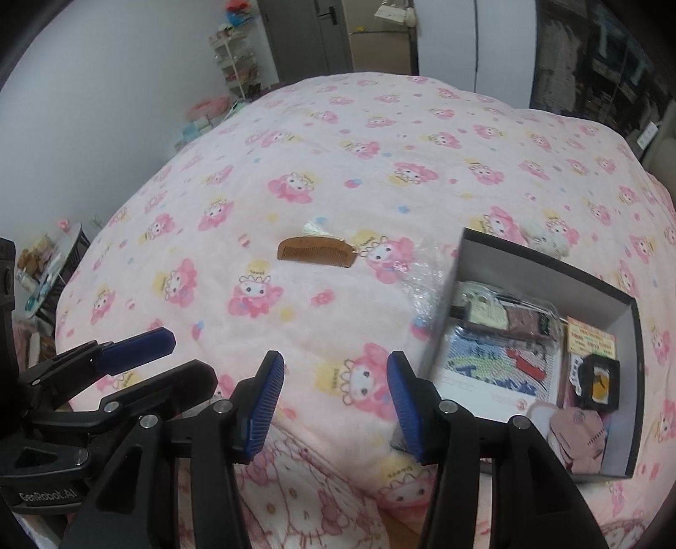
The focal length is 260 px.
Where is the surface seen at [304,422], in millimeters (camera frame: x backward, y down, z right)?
(-262, 149, -33)

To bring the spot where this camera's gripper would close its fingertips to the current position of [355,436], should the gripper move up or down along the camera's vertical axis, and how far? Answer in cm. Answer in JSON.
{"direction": "down", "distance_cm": 12.1}

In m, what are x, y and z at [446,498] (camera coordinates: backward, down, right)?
(-0.042, 0.049, 0.026)

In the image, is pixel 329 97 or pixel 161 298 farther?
pixel 329 97

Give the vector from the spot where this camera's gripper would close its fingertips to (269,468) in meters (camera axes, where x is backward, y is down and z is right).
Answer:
(-0.036, 0.106, -0.052)

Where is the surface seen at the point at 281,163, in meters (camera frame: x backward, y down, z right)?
(-0.473, -0.253, -0.106)

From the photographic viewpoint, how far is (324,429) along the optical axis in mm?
255

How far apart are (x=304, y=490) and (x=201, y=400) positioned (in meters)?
0.14

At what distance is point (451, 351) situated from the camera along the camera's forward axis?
25.8 centimetres

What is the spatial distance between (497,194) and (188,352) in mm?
598

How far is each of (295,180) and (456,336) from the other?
1.247 feet

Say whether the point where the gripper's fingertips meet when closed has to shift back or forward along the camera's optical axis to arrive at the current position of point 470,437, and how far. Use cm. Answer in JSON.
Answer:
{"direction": "back", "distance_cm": 6.9}

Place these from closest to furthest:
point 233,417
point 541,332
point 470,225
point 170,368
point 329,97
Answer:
point 233,417
point 541,332
point 170,368
point 470,225
point 329,97

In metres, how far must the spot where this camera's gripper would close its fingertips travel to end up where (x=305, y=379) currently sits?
0.18

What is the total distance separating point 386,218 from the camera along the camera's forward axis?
406mm

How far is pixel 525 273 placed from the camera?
0.26 m

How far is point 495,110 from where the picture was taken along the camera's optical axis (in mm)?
591

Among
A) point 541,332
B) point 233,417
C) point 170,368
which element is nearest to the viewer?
point 233,417

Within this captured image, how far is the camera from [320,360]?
0.30 m

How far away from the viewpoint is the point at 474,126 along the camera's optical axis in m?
0.55

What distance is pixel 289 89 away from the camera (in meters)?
0.89

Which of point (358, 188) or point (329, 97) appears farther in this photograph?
point (329, 97)

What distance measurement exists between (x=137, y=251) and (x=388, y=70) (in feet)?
6.22

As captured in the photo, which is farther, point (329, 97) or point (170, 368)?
point (329, 97)

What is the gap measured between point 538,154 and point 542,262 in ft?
1.71

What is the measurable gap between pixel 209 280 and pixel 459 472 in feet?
1.35

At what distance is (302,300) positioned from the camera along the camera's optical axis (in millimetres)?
346
